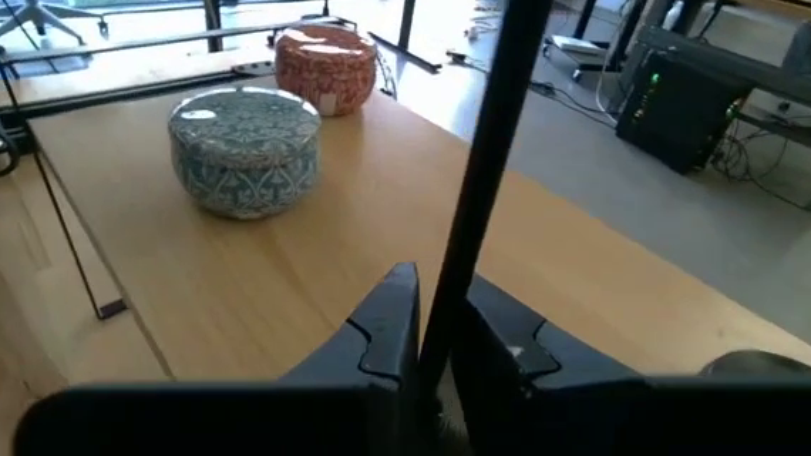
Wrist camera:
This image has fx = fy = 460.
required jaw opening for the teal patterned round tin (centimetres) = 6
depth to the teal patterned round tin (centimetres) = 18
